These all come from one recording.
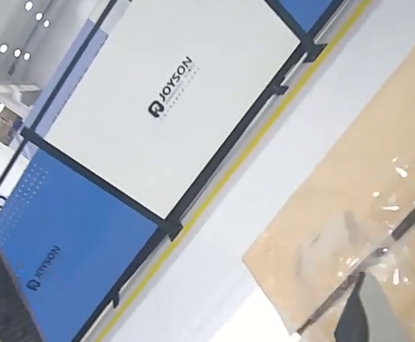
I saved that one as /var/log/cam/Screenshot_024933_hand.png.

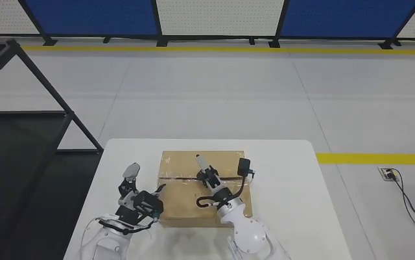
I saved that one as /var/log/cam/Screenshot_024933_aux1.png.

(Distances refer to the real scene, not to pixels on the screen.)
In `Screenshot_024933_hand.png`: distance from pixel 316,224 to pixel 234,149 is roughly 2.40 m
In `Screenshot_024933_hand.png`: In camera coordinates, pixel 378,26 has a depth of 2.12 m.
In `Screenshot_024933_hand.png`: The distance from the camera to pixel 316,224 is 0.24 m.
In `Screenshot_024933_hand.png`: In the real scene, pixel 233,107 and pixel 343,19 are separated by 0.87 m, point to point.
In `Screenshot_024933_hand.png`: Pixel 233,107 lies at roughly 2.50 m from the camera.
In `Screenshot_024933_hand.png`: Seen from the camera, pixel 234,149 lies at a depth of 2.63 m.
